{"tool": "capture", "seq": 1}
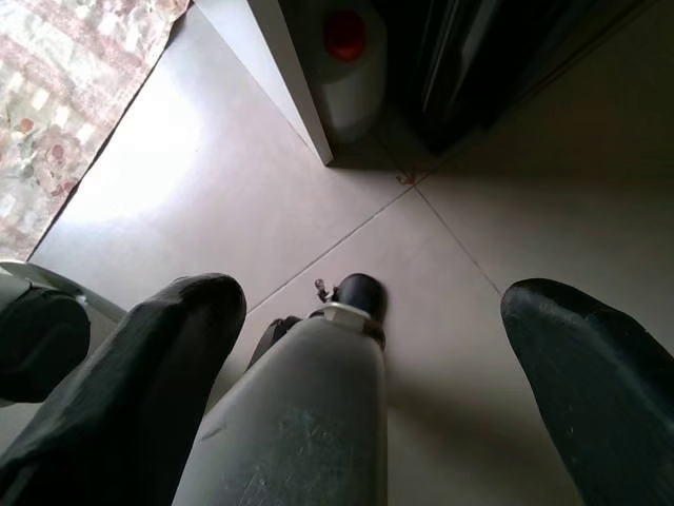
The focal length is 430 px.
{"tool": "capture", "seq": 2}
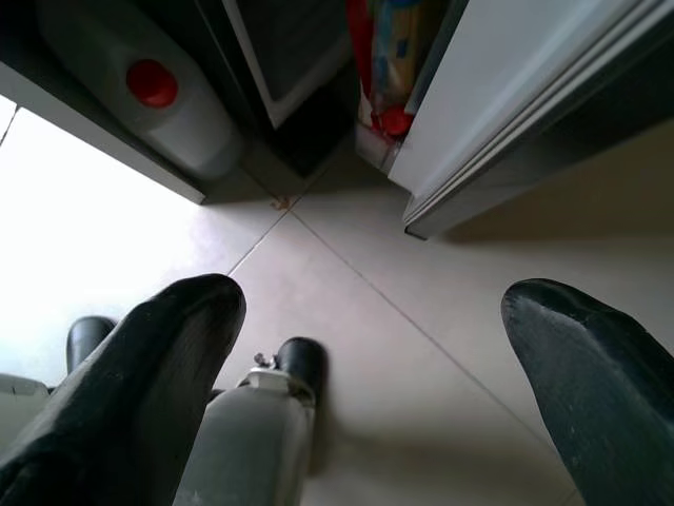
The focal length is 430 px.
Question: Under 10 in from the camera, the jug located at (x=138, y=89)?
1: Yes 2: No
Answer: 2

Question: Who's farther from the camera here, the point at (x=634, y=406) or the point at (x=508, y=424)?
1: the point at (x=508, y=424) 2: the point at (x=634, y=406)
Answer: 1

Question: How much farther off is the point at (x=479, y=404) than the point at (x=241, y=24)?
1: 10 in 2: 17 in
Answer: 1

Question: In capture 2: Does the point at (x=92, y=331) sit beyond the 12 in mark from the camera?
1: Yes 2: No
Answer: 1

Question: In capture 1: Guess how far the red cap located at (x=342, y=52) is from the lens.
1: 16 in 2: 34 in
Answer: 1

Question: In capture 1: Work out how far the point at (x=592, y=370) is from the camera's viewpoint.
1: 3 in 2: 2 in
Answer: 1

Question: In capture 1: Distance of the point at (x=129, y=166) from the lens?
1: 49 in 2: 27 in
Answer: 2

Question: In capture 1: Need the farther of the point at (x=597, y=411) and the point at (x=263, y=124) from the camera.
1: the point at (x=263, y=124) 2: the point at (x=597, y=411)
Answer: 1

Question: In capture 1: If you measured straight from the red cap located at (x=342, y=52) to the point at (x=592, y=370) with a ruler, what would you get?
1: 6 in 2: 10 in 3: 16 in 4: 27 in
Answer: 3

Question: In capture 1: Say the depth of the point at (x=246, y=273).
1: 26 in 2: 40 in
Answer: 1

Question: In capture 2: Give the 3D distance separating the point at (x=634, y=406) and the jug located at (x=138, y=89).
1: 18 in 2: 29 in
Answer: 1

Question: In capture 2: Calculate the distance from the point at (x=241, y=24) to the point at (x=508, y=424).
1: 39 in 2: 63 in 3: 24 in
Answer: 3

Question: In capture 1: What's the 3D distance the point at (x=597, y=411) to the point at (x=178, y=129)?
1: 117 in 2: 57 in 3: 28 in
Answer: 3

